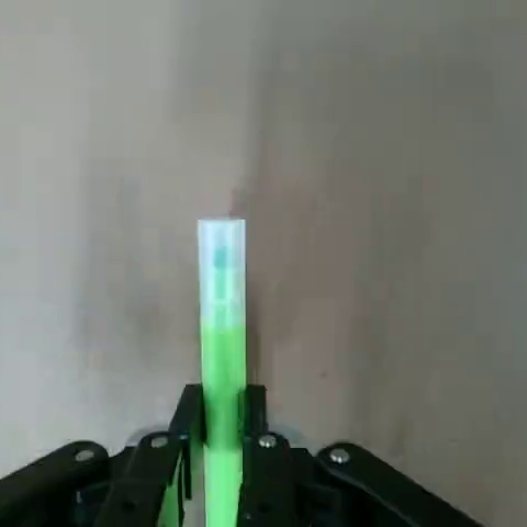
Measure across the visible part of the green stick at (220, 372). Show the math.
Actual size ~ 1.6 cm
Endpoints: (201, 372), (246, 372)
Apparent size = 246 - 201 = 45 px
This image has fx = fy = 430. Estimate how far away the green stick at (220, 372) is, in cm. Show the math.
Distance from the camera = focal length * actual size / apparent size = 430 * 1.6 / 45 = 15.3 cm
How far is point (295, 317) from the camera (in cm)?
19.5
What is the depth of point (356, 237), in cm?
18.9
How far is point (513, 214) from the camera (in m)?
0.188
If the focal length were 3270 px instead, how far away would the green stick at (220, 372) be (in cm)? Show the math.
Distance from the camera = focal length * actual size / apparent size = 3270 * 1.6 / 45 = 116.3 cm
